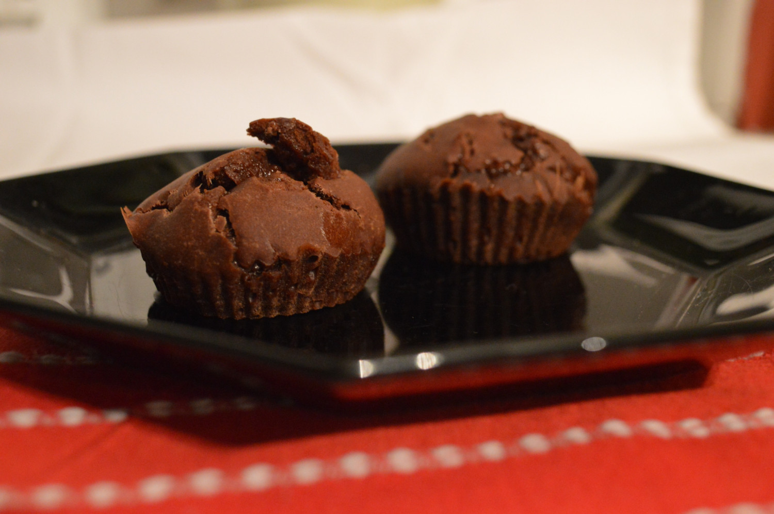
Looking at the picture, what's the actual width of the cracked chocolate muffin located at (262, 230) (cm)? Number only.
6.4
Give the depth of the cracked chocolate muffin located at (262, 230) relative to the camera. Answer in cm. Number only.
27.4
